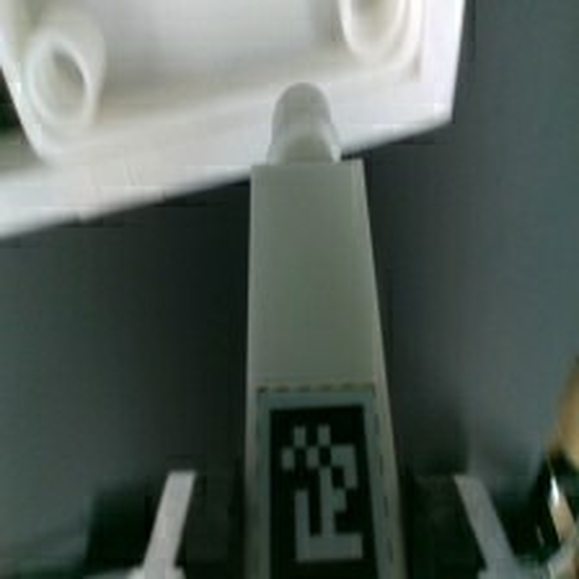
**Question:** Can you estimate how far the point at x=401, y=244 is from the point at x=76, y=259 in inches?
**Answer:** 9.5 inches.

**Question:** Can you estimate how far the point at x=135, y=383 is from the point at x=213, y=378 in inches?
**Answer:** 2.6 inches.

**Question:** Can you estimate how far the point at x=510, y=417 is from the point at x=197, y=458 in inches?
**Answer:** 12.6 inches.

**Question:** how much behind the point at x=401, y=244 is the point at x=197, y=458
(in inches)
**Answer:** 3.6 inches.

